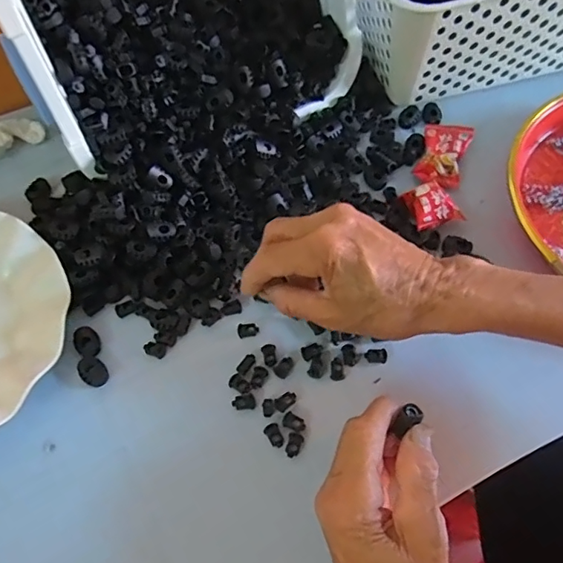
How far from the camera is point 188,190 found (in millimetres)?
398

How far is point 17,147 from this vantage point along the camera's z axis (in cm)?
45.3

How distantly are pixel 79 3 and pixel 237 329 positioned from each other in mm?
260

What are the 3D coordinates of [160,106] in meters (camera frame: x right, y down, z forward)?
(-0.095, -0.137, 0.397)

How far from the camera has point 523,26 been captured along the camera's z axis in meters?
0.400

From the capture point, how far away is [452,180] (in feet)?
1.376

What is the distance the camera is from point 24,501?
31.3 cm

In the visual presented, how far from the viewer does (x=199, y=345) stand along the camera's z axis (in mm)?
364

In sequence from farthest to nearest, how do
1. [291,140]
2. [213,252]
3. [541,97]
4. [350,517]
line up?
[541,97], [291,140], [213,252], [350,517]

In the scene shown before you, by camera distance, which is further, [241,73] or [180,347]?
[241,73]

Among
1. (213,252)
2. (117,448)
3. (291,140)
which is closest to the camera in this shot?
(117,448)

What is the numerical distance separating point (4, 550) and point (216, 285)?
0.688 ft

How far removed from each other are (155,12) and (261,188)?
15.6cm

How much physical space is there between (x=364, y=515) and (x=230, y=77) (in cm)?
33.0

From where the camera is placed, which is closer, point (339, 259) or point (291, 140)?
point (339, 259)

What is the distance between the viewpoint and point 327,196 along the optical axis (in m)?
0.411

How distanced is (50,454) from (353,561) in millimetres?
203

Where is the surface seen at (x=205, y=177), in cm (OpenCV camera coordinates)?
(-6.1, -8.2, 40.4)

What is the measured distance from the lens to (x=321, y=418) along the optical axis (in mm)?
342

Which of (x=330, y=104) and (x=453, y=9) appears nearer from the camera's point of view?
(x=453, y=9)

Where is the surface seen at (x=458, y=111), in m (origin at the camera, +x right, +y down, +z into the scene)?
(0.166, -0.160, 0.476)

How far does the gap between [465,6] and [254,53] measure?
163 mm

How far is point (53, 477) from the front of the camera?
32.3 cm
